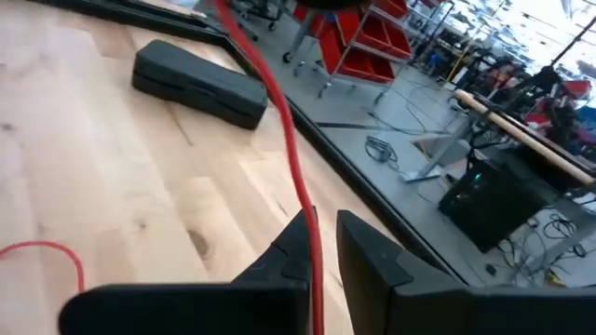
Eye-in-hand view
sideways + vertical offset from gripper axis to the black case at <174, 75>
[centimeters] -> left 15.4 centimeters; up 3.5 centimeters
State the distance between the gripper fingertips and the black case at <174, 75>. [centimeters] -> 30.5 centimeters
